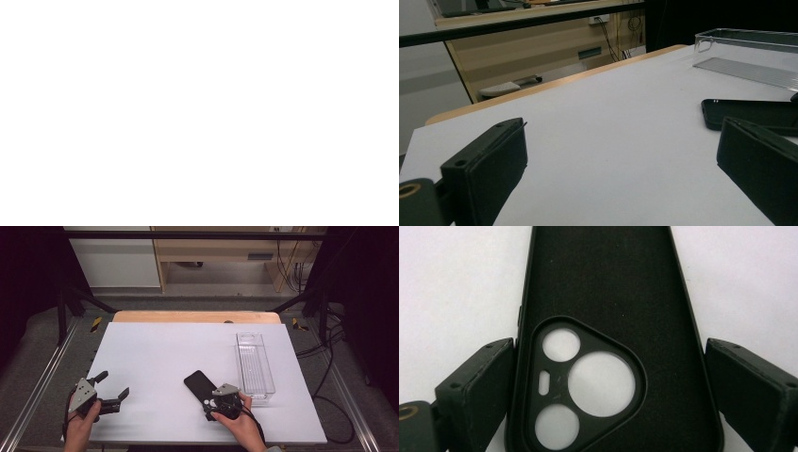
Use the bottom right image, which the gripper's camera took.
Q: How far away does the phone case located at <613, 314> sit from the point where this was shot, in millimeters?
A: 100
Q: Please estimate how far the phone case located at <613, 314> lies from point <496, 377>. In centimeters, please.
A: 5.2
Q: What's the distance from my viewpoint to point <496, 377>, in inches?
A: 2.8
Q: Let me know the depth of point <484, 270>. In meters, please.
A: 0.126
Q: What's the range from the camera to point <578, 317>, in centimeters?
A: 9.8
